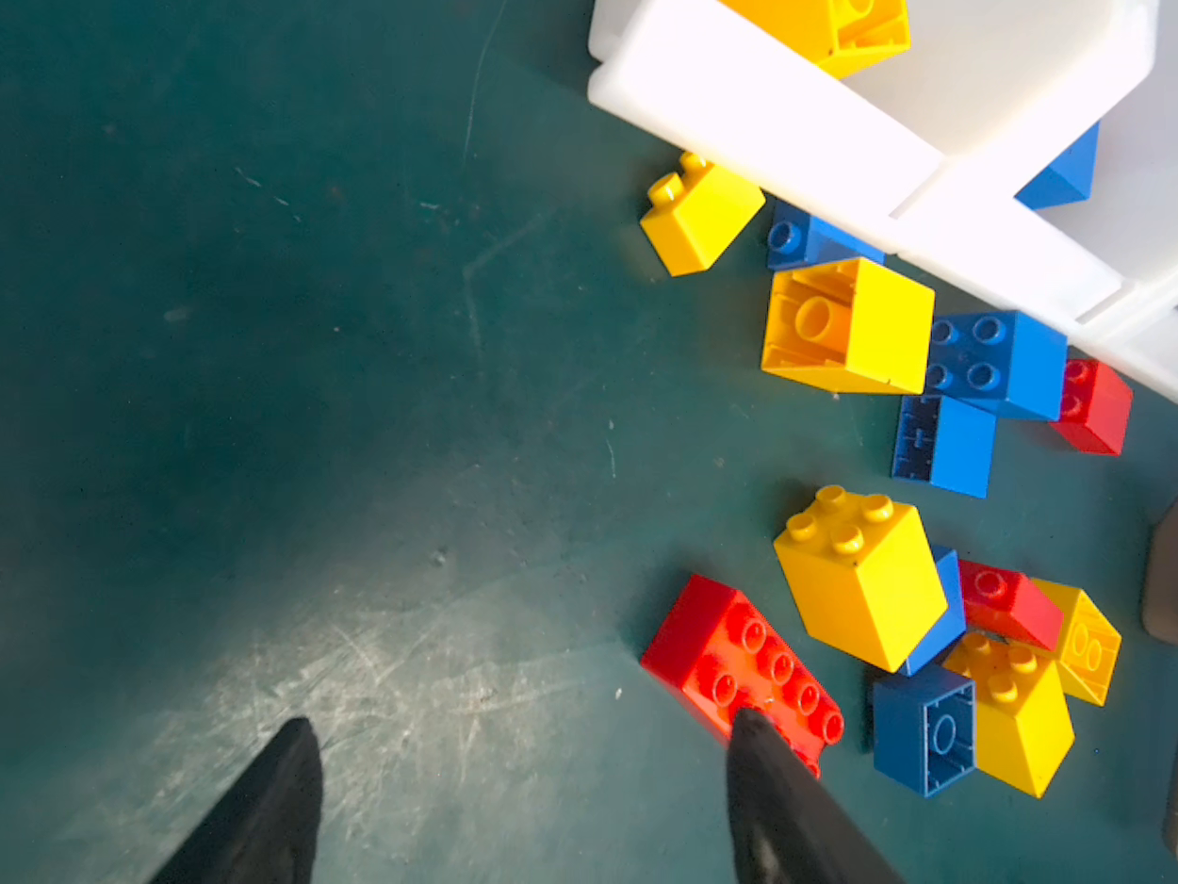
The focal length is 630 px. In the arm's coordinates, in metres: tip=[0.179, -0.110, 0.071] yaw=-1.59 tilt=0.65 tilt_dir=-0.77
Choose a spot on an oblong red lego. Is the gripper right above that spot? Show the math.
Oblong red lego: pixel (733, 659)
Spot straight below the gripper: (394, 588)
Gap right in the picture ≈ 0.092 m
Gap up in the picture ≈ -0.027 m
Picture right, in the arm's axes = (cos(yaw), sin(yaw)) = (cos(-1.59), sin(-1.59)) = (-0.019, -1.000)
Picture up, in the arm's axes = (-sin(yaw), cos(yaw)) = (1.000, -0.019)
Move = gap right × picture right + gap up × picture up = 0.092 × (-0.019, -1.000) + (-0.027) × (1.000, -0.019) = (-0.029, -0.091) m
New position = tip + move = (0.179, -0.110) + (-0.029, -0.091) = (0.150, -0.201) m
Length of the move = √((-0.029)² + (-0.091)²) = 0.096 m
Lined up (within 0.02 m)? 0.096 ≥ 0.02, so no
